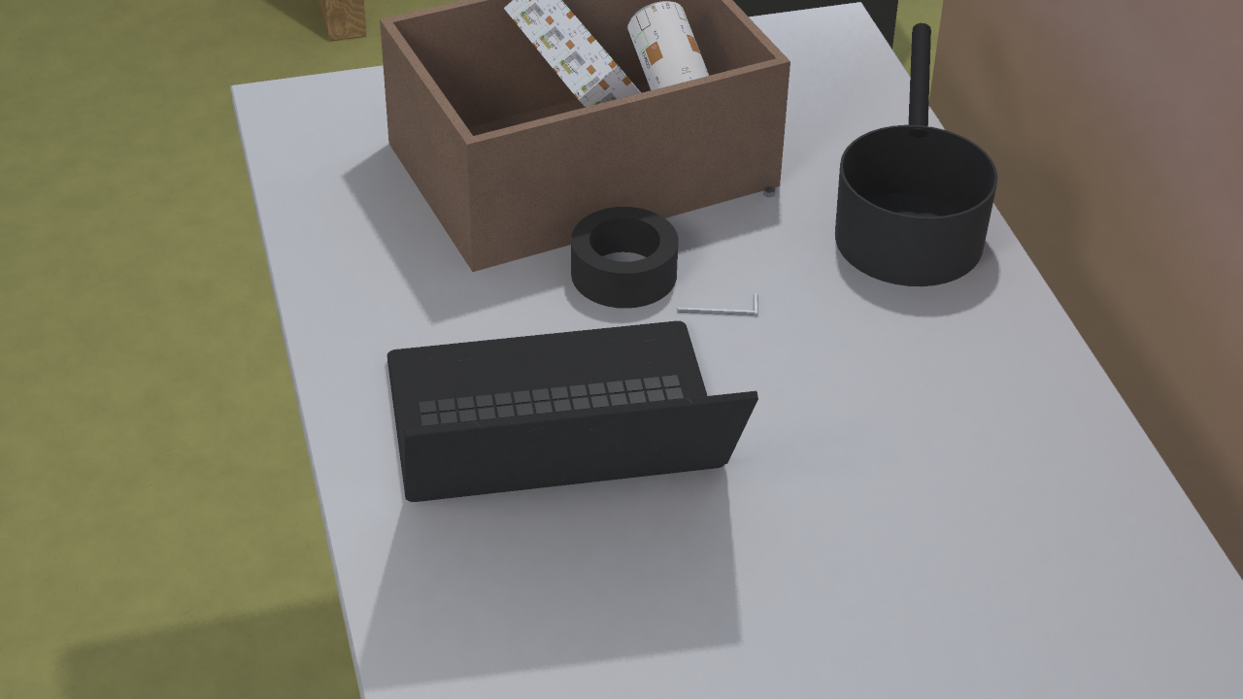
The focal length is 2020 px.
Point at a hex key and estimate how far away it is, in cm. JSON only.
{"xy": [723, 312], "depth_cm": 214.6}
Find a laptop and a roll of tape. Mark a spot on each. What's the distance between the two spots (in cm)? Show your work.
Laptop: at (554, 387), depth ≈ 203.9 cm
Roll of tape: at (621, 276), depth ≈ 212.4 cm
Offset across the image ≈ 13.4 cm
Depth offset = 212.4 - 203.9 = 8.5 cm
Distance = sqrt(offset across the image^2 + depth offset^2) = sqrt(13.4^2 + 8.5^2) = 15.9 cm
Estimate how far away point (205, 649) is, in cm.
282.0
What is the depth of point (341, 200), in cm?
228.7
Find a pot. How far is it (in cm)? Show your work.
Location: (916, 187)
Edges: (851, 141), (997, 172)
Apparent span = sqrt((997 - 851)^2 + (172 - 141)^2) = 149 px
Actual span ≈ 16.2 cm
Distance = focal length * actual span / apparent span = 2020 * 16.2 / 149 = 219.6 cm
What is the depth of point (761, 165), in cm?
228.7
